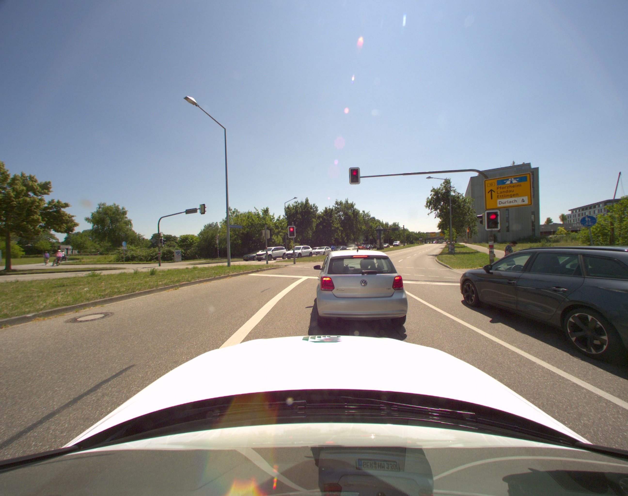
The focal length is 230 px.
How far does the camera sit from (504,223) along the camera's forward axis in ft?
255

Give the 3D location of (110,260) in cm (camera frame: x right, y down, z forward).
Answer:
(-3172, 208, 3577)

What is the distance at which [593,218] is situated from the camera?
41.5 feet

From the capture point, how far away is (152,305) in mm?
6459

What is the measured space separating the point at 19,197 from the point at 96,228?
3142 cm

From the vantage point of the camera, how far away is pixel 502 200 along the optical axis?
11184 mm

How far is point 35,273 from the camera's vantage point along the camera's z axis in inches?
829

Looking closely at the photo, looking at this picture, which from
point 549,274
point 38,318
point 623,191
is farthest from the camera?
point 623,191

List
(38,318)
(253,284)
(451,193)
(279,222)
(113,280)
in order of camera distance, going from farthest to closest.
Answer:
(279,222) > (451,193) > (113,280) > (253,284) > (38,318)

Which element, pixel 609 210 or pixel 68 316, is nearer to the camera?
pixel 68 316

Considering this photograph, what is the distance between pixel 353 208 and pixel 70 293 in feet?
192

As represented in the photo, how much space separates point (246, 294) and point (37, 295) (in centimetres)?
616

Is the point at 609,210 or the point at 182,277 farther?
the point at 609,210

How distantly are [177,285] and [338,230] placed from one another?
199 ft

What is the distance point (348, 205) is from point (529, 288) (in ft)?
189

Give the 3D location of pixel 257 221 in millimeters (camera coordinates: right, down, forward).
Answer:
(-10278, -4179, 39382)

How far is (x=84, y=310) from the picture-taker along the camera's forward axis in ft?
20.0

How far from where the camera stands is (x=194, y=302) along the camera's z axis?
658 centimetres

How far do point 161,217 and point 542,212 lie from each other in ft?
325

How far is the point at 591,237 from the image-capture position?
1371cm

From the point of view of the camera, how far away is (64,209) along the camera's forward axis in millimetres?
24974

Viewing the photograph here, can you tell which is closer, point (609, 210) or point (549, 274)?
point (549, 274)

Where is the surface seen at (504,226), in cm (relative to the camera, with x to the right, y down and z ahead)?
(6164, -648, 7790)
